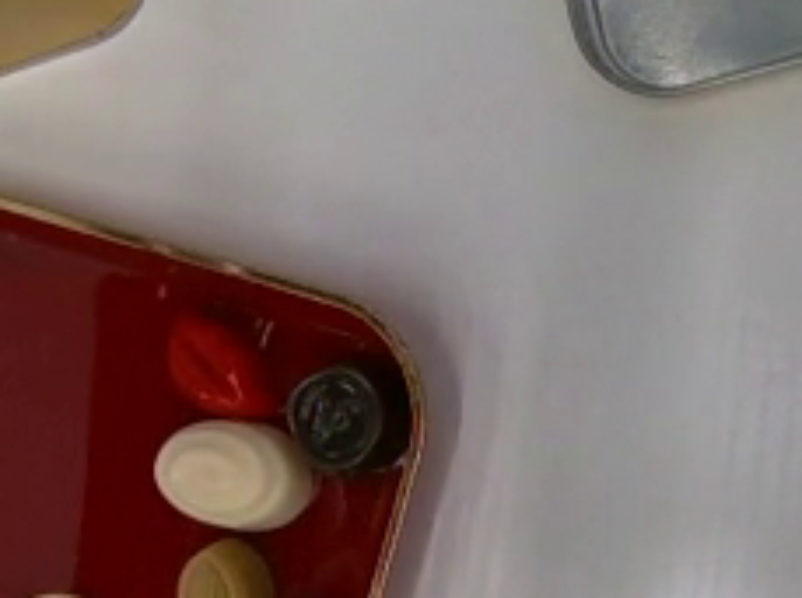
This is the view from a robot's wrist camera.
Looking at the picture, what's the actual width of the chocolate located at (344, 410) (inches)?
Something like 1 in.
